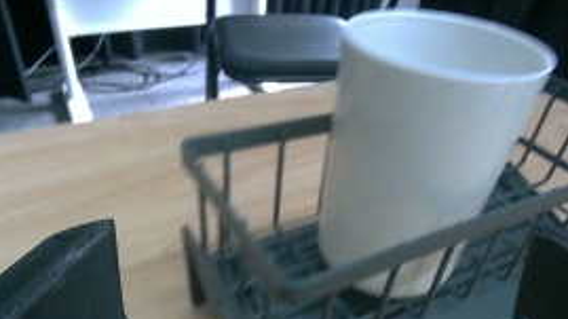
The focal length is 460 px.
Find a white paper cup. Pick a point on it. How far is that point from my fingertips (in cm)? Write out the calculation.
Where the fingertips would meet: pixel (318, 256), depth ≈ 11.2 cm
White paper cup: pixel (442, 72), depth ≈ 13.2 cm
Ahead = object depth - fingertip depth = 13.2 - 11.2 = 2.0 cm
Right of the fingertips ≈ 3.8 cm
Down from the fingertips ≈ -5.2 cm
Total distance = √(ahead² + right² + down²) = √(2.0² + 3.8² + (-5.2)²) = 6.7 cm
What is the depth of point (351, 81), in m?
0.15
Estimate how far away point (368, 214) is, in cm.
17.0
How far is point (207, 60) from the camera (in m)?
1.03
